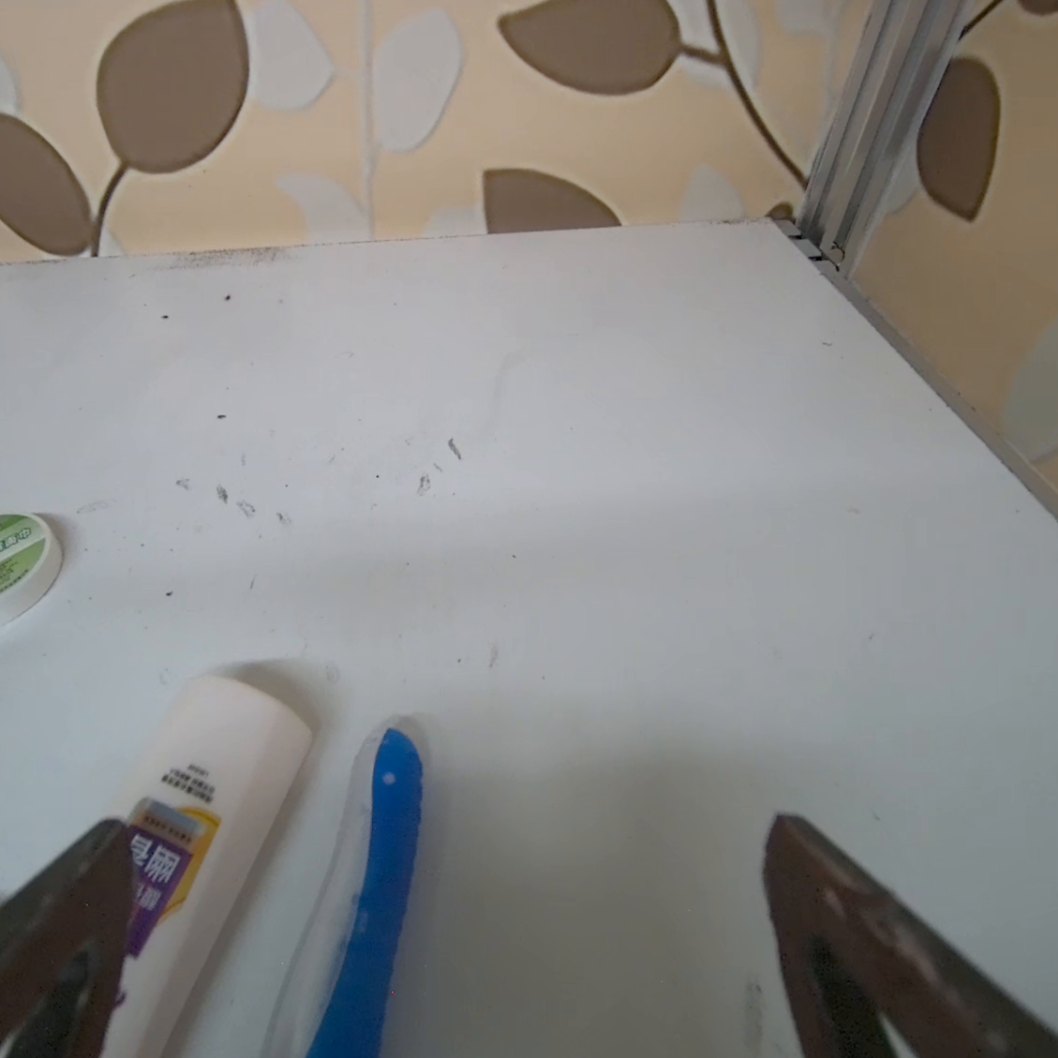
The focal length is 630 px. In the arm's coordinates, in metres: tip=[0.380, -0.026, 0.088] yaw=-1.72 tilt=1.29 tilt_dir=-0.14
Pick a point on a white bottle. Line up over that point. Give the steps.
White bottle: at (198, 804)
Spot straight below the gripper: (453, 993)
Gap right in the image ≈ -0.070 m
Gap up in the image ≈ 0.038 m
Image right, in the arm's axes = (cos(yaw), sin(yaw)) = (cos(-1.72), sin(-1.72)) = (-0.149, -0.989)
Image up, in the arm's axes = (-sin(yaw), cos(yaw)) = (0.989, -0.149)
Move = gap right × image right + gap up × image up = -0.070 × (-0.149, -0.989) + 0.038 × (0.989, -0.149) = (0.048, 0.064) m
Target = tip + move = (0.380, -0.026) + (0.048, 0.064) = (0.428, 0.038) m
Length of the move = √(0.048² + 0.064²) = 0.080 m
Lined up to begin with (within 0.02 m)? 0.080 ≥ 0.02, so no
